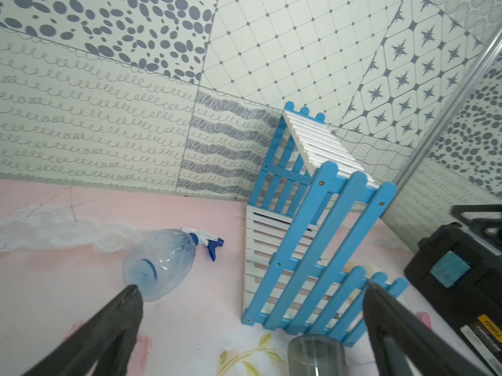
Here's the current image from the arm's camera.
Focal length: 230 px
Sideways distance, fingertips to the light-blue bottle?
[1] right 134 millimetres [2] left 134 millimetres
[2] left 134 millimetres
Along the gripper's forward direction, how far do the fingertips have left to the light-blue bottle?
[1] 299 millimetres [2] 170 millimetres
[2] 170 millimetres
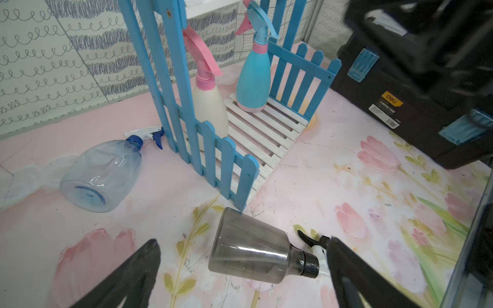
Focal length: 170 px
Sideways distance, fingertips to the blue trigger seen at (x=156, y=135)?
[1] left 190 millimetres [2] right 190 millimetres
[1] left 190 millimetres
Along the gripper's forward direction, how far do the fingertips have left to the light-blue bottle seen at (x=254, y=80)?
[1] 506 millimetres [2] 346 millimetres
[2] 346 millimetres
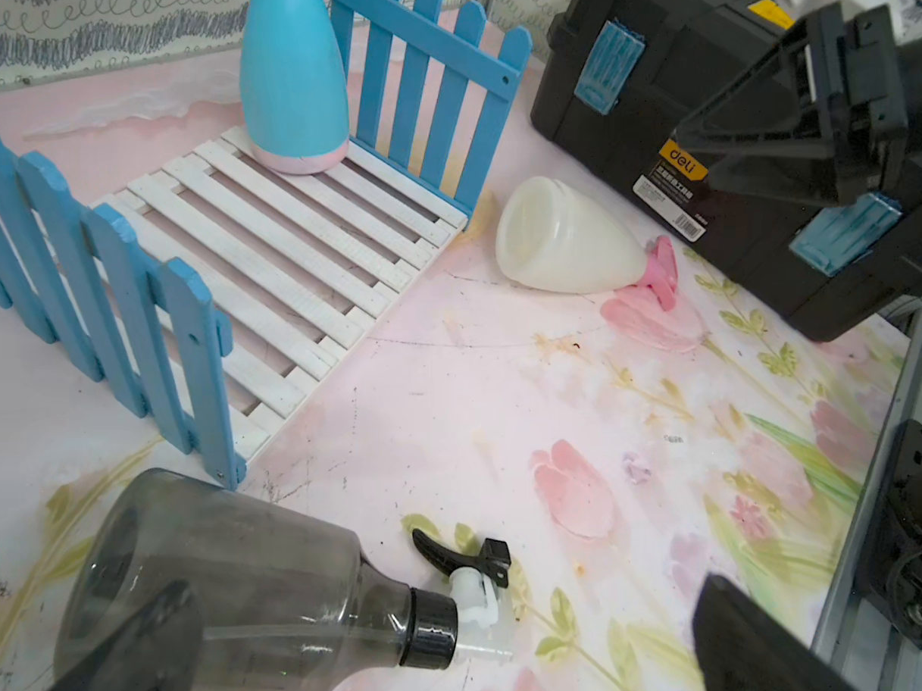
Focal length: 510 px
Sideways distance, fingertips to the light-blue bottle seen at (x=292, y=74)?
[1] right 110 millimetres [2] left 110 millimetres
[2] left 110 millimetres
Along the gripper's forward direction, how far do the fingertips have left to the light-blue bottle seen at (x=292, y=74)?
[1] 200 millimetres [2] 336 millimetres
[2] 336 millimetres
